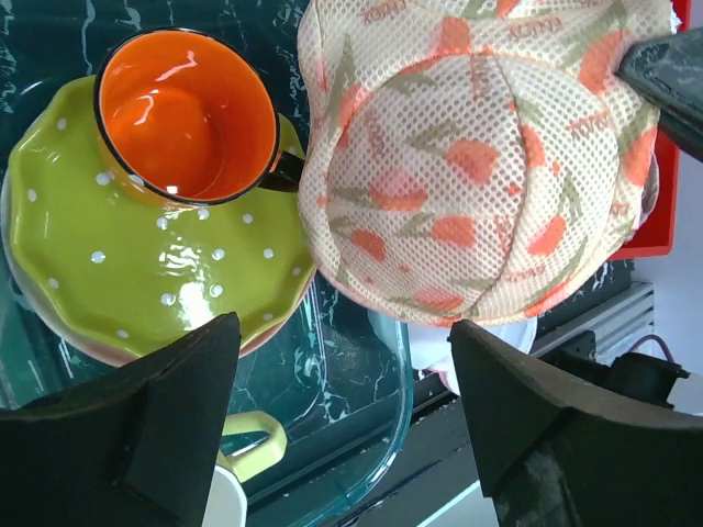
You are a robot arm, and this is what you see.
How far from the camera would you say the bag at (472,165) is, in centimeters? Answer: Approximately 18.8 centimetres.
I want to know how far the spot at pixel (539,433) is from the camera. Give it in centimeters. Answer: Roughly 8.3 centimetres from the viewpoint.
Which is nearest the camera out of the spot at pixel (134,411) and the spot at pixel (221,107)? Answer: The spot at pixel (134,411) is the nearer one.
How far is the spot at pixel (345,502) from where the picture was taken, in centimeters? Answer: The depth is 31.0 centimetres.
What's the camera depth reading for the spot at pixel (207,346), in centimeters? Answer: 11.1 centimetres.
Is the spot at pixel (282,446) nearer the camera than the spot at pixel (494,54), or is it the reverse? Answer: Looks like the spot at pixel (494,54).
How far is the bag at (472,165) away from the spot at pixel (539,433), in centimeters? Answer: About 13.2 centimetres.
